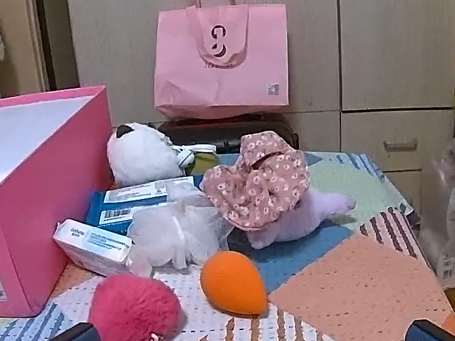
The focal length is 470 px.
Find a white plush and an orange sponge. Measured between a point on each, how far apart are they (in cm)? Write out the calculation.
White plush: pixel (142, 154), depth ≈ 45.5 cm
Orange sponge: pixel (234, 284), depth ≈ 31.7 cm
Offset across the image ≈ 14.5 cm
Depth offset = 45.5 - 31.7 = 13.8 cm
Total distance = √(offset across the image² + depth offset²) = √(14.5² + 13.8²) = 20.0 cm
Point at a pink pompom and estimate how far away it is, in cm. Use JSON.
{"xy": [134, 316], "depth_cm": 29.0}
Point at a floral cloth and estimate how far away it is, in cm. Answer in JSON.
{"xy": [259, 186], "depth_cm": 35.4}
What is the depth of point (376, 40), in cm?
110.8
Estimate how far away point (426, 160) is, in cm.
126.7
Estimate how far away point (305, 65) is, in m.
1.14
